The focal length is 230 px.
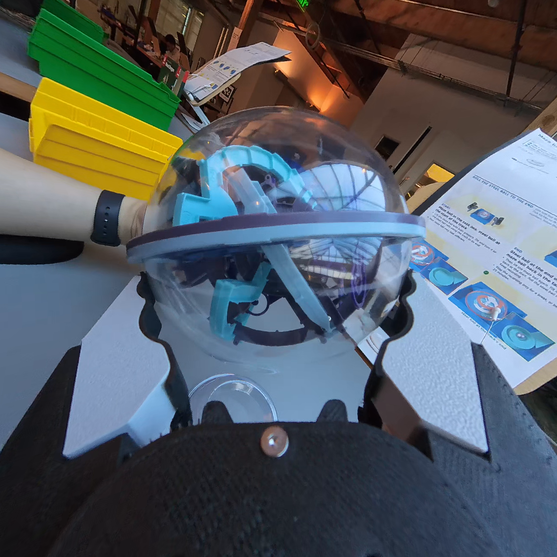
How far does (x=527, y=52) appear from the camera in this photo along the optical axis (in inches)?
115.39

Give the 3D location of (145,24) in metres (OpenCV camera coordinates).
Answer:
(-2.268, -4.340, 3.993)

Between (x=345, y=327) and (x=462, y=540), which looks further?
(x=345, y=327)

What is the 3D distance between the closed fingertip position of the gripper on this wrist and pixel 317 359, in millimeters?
69

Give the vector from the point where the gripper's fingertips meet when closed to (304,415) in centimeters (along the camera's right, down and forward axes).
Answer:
(3.5, 18.8, 14.5)

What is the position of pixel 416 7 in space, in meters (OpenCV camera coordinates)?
(2.096, -4.101, 3.543)

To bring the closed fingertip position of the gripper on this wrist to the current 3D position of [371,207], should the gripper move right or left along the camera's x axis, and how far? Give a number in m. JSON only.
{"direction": "right", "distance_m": 0.042}

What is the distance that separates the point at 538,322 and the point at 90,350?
0.52 meters

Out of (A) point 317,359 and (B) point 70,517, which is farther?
(A) point 317,359

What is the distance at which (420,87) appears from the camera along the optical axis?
4.06 metres

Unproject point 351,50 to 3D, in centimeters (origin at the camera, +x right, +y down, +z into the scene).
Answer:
(140.9, -441.3, 451.4)

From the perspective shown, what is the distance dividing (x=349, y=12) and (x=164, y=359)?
6.45 m

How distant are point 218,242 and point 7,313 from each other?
10.46 inches

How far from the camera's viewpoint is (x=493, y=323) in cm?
36.5

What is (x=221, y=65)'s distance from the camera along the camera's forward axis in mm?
1019

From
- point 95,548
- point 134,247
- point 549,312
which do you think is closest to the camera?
point 95,548

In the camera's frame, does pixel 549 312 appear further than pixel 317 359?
Yes

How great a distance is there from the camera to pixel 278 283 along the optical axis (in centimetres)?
9.1

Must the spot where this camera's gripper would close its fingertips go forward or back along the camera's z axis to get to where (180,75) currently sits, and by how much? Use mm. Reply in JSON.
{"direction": "forward", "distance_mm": 748}

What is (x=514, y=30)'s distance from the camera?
2.89 m

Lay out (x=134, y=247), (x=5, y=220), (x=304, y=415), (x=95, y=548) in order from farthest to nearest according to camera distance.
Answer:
(x=304, y=415) → (x=5, y=220) → (x=134, y=247) → (x=95, y=548)

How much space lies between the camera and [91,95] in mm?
579

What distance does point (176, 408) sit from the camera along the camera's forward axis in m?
0.07

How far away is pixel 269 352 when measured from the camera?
10.5cm

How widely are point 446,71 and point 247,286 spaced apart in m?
5.61

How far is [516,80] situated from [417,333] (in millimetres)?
5247

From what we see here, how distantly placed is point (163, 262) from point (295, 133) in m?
0.08
